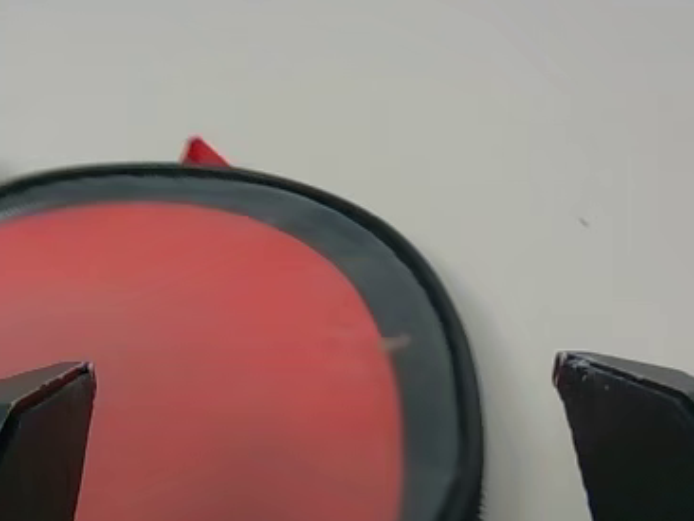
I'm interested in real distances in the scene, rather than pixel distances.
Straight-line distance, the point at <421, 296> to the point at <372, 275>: 13 millimetres.
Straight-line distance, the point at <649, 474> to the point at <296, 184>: 143 millimetres.
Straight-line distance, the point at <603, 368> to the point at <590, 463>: 12 millimetres.
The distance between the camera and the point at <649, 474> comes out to 84 millimetres.
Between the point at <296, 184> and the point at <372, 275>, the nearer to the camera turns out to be the point at <372, 275>.
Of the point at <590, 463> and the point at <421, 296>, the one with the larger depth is the point at <421, 296>.
